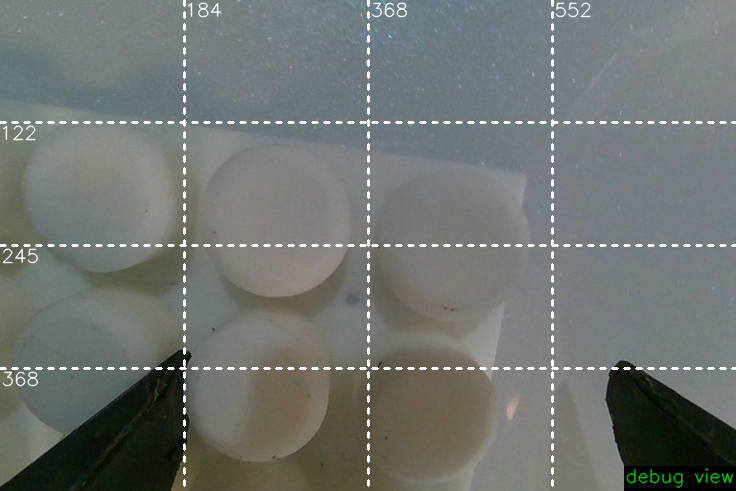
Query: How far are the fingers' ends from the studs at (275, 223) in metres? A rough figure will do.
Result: That's about 0.04 m.
